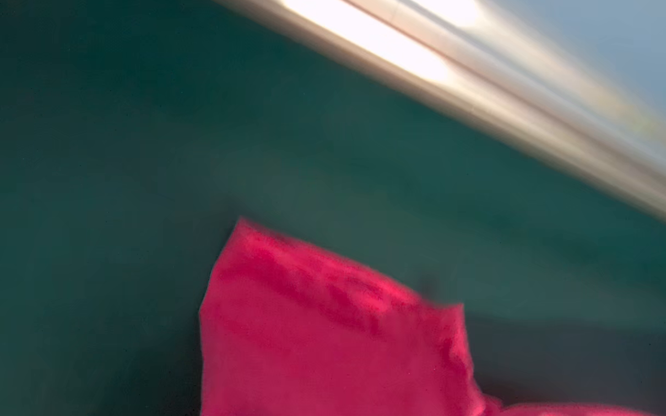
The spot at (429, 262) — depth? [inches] 9.7
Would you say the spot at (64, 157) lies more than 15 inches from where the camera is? no
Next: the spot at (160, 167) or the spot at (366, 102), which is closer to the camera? spot at (160, 167)
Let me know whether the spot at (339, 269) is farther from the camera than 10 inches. no
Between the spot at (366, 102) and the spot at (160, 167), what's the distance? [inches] 5.0
